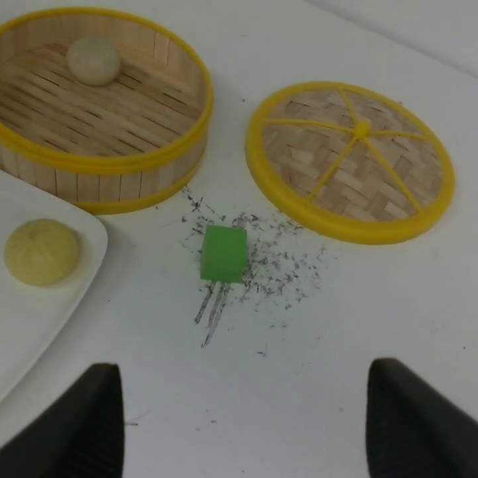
Scrolling through this picture from its upper end, which of the lid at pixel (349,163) or the green cube at pixel (222,253) do you come across first?
A) the green cube
B) the lid

B

With a gradient filter shading the lower part of the frame, which of the lid or the green cube at pixel (222,253) receives heavier shading?
A) the green cube
B) the lid

A

If a label said the lid is shorter than the green cube at pixel (222,253), would the label be inaccurate?
A) no
B) yes

B

After setting the jaws for the lid and then reaching for the green cube at pixel (222,253), is the jaw gap too wide or too narrow?
A) too wide
B) too narrow

A

From the camera's perspective, is 'to the right of the lid' a wrong description of where the green cube at pixel (222,253) is?
A) yes
B) no

A

Interpolating halfway from the lid toward the green cube at pixel (222,253), is the new point to the left or right of where you started?
A) right
B) left

B

